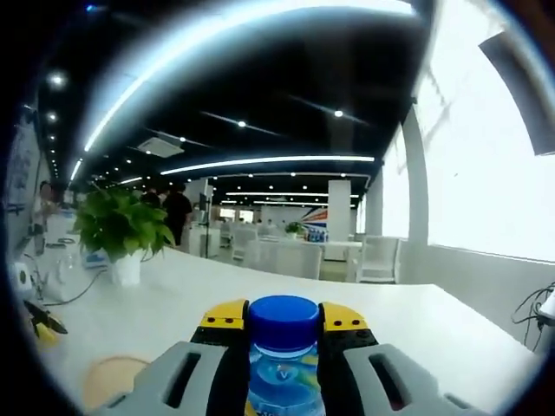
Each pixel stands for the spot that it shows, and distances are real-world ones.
Measured point to point, the spot at pixel (x=131, y=167) and the spot at pixel (x=288, y=202) are 4.60 metres apart.
The nearer to the camera, of the spot at pixel (x=385, y=346) and the spot at pixel (x=228, y=287), is the spot at pixel (x=385, y=346).
The spot at pixel (x=309, y=292) appears at a camera distance of 0.68 metres.
